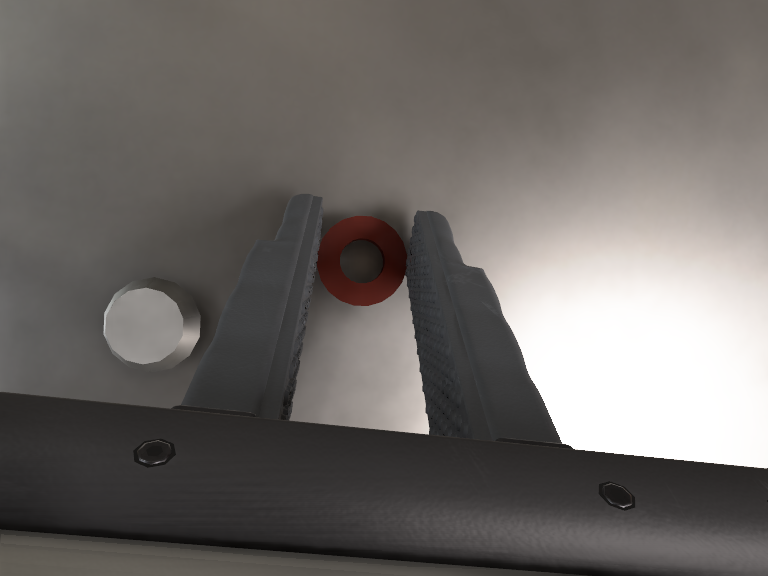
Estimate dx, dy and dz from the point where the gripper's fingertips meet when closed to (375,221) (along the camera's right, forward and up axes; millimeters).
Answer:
(4, 0, 5)

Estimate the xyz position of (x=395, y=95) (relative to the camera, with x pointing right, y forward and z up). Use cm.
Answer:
(0.4, 22.5, 7.4)

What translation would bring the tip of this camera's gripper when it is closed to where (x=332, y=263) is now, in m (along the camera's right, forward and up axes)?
(-0.012, -0.002, -0.010)

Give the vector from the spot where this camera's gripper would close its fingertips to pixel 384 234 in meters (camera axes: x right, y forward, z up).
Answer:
(0.007, 0.000, 0.000)

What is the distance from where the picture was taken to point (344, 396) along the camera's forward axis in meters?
0.221

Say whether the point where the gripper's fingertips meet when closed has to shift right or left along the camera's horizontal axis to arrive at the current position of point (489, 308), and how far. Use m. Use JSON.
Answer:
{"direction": "right", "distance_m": 0.032}

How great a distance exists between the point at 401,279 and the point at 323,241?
0.031 meters

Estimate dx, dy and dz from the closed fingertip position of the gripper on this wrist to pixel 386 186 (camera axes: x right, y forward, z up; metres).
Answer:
(0.008, 0.017, 0.020)

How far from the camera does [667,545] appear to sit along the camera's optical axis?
6.9 centimetres

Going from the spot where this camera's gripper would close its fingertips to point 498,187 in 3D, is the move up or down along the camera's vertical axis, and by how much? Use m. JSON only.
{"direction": "up", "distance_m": 0.020}

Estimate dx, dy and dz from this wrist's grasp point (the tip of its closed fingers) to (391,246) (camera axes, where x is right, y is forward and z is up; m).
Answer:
(0.009, 0.001, -0.004)

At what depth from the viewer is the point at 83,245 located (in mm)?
212

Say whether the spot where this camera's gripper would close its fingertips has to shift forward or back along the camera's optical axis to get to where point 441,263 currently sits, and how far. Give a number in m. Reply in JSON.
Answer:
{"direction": "back", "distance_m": 0.044}

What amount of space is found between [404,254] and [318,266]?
3.1 cm

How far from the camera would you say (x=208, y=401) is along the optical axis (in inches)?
3.76

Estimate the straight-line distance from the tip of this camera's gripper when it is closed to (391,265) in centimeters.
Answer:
1.4

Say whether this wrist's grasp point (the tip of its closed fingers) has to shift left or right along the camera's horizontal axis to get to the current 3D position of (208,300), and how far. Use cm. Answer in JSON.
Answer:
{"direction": "left", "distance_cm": 5.9}

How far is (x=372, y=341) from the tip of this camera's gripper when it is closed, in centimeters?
4.2

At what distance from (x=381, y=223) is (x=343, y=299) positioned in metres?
0.030

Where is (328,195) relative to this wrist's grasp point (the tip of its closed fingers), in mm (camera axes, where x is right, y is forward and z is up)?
(-15, 14, 16)
